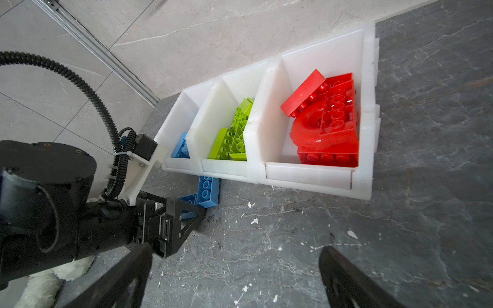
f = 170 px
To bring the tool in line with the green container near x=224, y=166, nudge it left.
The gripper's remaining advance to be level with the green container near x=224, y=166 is 0.16 m.
